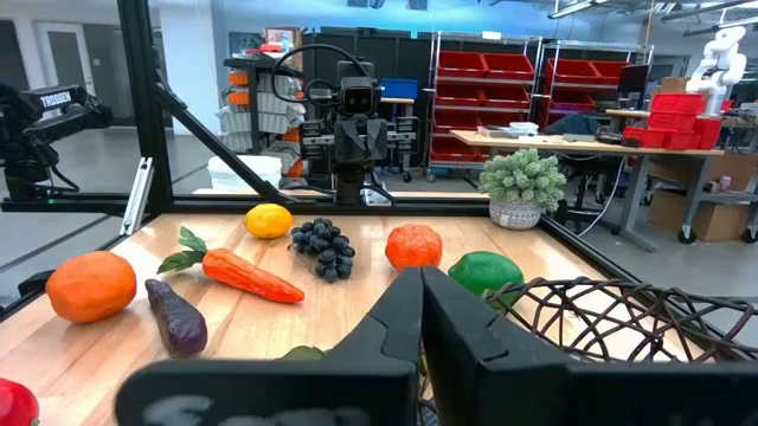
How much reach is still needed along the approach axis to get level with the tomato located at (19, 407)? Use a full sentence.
Measured along the approach axis, the fingertips are short of the tomato located at (19, 407) by 3.5 inches.
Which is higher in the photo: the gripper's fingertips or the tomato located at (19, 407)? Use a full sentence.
The gripper's fingertips are higher in the photo.
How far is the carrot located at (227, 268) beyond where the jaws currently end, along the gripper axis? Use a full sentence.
Only counting the approach direction, the carrot located at (227, 268) is forward of the fingertip plane by 12.4 inches.
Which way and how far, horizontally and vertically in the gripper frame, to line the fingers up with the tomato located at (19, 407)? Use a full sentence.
The in-plane displacement from the gripper axis to the tomato located at (19, 407) amounts to 9.5 inches to the left and 5.7 inches down.
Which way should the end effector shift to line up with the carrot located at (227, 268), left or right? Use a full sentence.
The carrot located at (227, 268) lies to the gripper's left.
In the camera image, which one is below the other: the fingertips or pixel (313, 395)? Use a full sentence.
In the camera image, pixel (313, 395) is below the fingertips.
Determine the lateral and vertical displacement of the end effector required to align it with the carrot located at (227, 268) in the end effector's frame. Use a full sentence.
To center the carrot located at (227, 268) on the tool axis, the gripper moves 7.7 inches to the left and 6.6 inches down.
